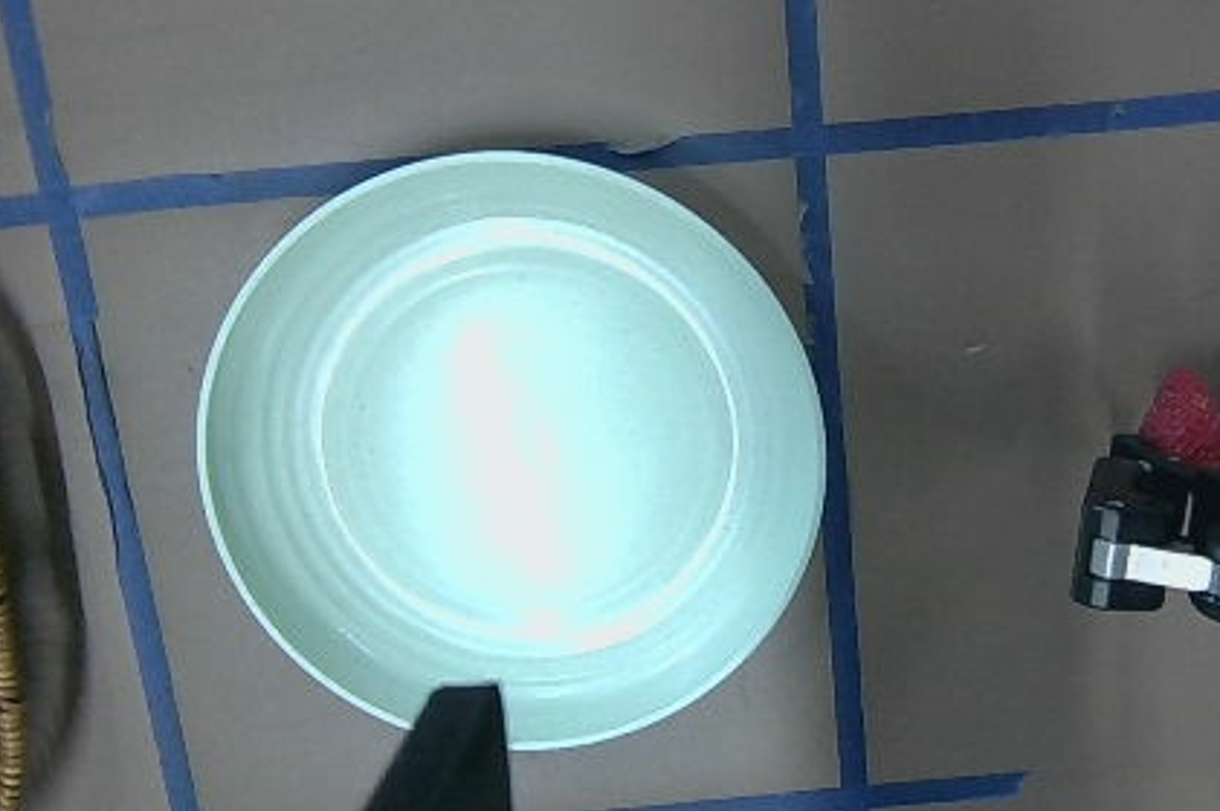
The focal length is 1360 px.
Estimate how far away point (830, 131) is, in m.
0.433
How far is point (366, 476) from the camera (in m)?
0.446
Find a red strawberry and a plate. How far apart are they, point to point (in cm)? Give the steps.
Red strawberry: pixel (1186, 424), depth ≈ 43.9 cm
Plate: pixel (511, 424), depth ≈ 44.5 cm
Gap in the image plane ≈ 22.0 cm
Depth gap = 44.5 − 43.9 = 0.6 cm
Total distance = √(gap in the image plane² + depth gap²) = √(22.0² + 0.6²) = 22.0 cm
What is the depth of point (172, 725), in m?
0.472
